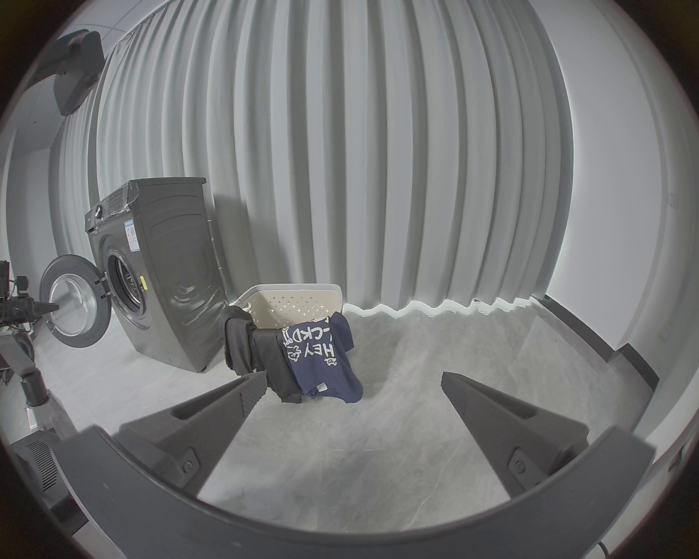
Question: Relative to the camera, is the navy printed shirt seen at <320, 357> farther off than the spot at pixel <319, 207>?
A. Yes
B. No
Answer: B

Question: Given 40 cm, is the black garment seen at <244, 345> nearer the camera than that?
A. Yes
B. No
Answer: B

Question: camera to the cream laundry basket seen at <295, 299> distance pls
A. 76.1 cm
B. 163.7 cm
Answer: A

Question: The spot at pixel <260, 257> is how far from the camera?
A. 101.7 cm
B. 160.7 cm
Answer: A

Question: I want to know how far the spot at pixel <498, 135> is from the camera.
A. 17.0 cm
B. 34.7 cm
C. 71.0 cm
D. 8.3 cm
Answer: C

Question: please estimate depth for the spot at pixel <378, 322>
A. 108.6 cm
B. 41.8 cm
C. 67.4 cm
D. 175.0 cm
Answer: A

